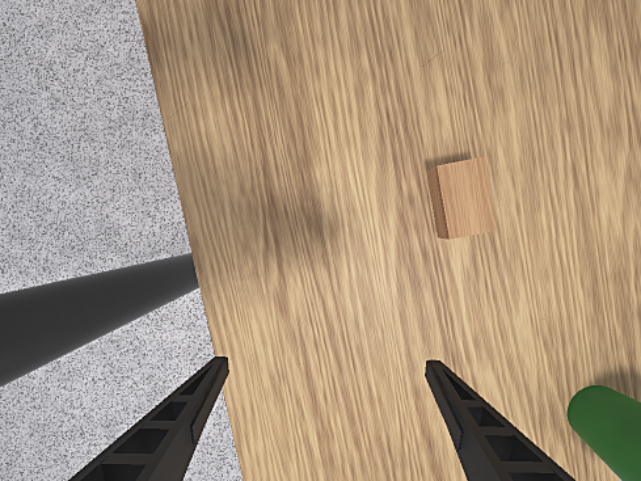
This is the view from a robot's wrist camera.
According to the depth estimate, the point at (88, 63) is 994mm from the camera.
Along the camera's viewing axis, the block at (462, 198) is 246mm out.
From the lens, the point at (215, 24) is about 270mm away.
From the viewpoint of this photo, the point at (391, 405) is 284mm away.
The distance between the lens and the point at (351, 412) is 285mm.
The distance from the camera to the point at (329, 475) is 288mm.
